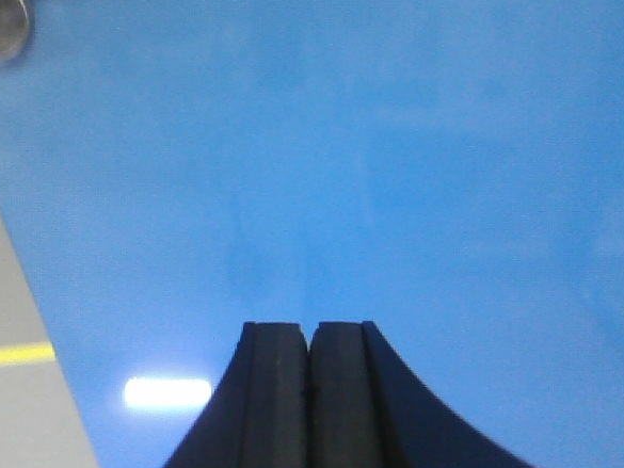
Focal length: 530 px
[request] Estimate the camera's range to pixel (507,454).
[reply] 0.08 metres
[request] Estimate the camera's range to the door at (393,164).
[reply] 0.38 metres
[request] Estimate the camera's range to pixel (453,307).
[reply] 0.44 metres
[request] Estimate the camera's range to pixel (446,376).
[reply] 0.47 metres
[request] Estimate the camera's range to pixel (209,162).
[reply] 0.38 metres
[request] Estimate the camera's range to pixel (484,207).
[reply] 0.40 metres
